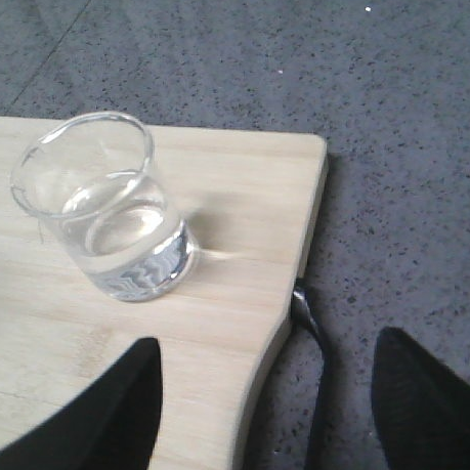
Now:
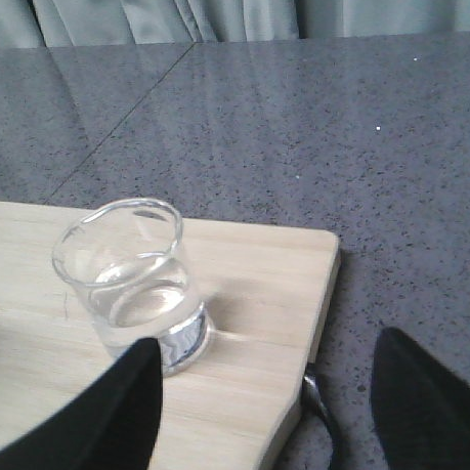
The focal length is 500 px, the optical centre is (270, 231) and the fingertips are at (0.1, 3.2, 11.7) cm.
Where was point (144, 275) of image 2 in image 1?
[116, 200]
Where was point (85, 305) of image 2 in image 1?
[57, 235]
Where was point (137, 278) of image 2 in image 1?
[109, 203]
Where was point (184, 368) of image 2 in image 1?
[170, 289]
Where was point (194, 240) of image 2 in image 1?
[170, 150]
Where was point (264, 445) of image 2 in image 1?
[255, 364]
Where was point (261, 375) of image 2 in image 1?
[249, 293]
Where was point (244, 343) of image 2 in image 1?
[229, 261]
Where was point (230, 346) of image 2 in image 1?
[216, 265]
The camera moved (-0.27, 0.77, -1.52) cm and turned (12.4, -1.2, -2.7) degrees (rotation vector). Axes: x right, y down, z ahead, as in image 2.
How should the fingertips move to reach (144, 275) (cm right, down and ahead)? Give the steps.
Match in image 1: (116, 200)
Lens distortion: small
Without the rotation = (116, 200) rotated by (-12.4, 1.2, 2.7) degrees = (125, 302)
Shift in y = 302 − 275 = 27 px
Pixels from centre = 302 − 231 = 71 px
Depth = (focal length × move down − pixels from centre × move ahead) / shift = (500 × 0.77 − 71 × (-1.52)) / 27 = (385 − (-107.92)) / 27 = 492.92 / 27 = 18.3 cm
Right of the camera = (x − centre x) × depth / focal length = (144 − 270) × 18.3 / 500 = -4.6 cm
Down from the camera = (y − centre y) × depth / focal length = (275 − 231) × 18.3 / 500 = 1.6 cm
From the fingertips = (right, down, depth) − fingertips = (-4.6, 1.6, 18.3) − (0.1, 3.2, 11.7) = (-4.7, -1.6, 6.6) cm
Between the fingers? no
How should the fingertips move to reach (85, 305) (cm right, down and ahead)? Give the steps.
Match in image 1: (57, 235)
Lens distortion: small
Without the rotation = (57, 235) rotated by (-12.4, 1.2, 2.7) degrees = (62, 334)
Shift in y = 334 − 305 = 29 px
Pixels from centre = 334 − 231 = 103 px
Depth = (focal length × move down − pixels from centre × move ahead) / shift = (500 × 0.77 − 103 × (-1.52)) / 29 = (385 − (-156.56)) / 29 = 541.56 / 29 = 18.7 cm
Right of the camera = (x − centre x) × depth / focal length = (85 − 270) × 18.7 / 500 = -6.9 cm
Down from the camera = (y − centre y) × depth / focal length = (305 − 231) × 18.7 / 500 = 2.8 cm
From the fingertips = (right, down, depth) − fingertips = (-6.9, 2.8, 18.7) − (0.1, 3.2, 11.7) = (-7.0, -0.4, 7.0) cm
Between the fingers? no
